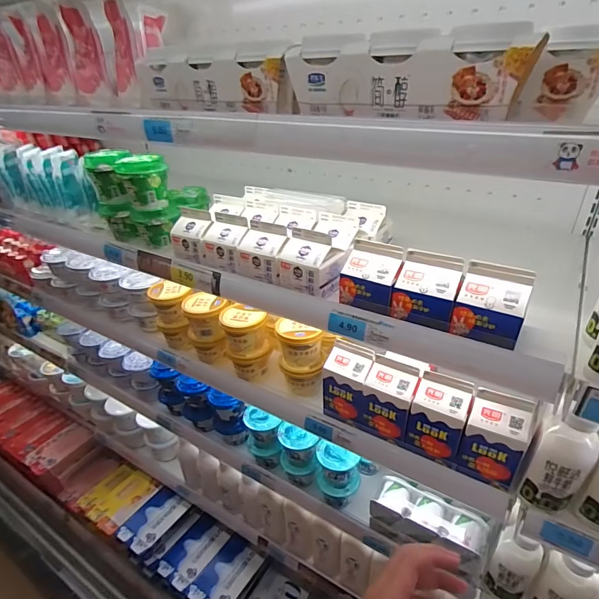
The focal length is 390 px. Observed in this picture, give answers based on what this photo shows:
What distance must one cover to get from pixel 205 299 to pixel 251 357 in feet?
0.482

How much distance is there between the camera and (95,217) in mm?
827

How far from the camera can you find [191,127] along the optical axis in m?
0.530

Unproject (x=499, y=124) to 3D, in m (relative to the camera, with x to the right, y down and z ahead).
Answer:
(0.172, -0.149, 0.337)

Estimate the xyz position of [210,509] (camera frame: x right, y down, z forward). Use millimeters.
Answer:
(-258, 617, 1122)

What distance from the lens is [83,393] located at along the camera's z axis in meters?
1.335

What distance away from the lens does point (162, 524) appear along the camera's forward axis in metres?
1.112

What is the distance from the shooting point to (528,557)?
0.552 meters

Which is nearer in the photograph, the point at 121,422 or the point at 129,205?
the point at 129,205

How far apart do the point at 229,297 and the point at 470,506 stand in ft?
1.775

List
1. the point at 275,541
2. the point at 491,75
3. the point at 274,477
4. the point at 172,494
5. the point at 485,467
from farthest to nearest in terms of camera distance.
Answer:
the point at 172,494, the point at 275,541, the point at 274,477, the point at 485,467, the point at 491,75

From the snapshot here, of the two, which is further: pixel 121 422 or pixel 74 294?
pixel 121 422

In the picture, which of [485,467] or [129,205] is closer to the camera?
[485,467]

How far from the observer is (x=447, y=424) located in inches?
20.25

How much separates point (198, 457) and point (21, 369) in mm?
913

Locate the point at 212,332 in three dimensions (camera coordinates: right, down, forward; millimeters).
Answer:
(-164, 65, 748)

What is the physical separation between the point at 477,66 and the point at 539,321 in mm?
650

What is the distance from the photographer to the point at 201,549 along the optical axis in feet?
3.629

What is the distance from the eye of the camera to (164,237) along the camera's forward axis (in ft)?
2.349

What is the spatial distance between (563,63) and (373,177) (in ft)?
1.891

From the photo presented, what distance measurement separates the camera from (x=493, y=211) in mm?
817

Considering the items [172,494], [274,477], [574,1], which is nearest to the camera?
[574,1]

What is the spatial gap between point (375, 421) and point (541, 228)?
0.528 metres
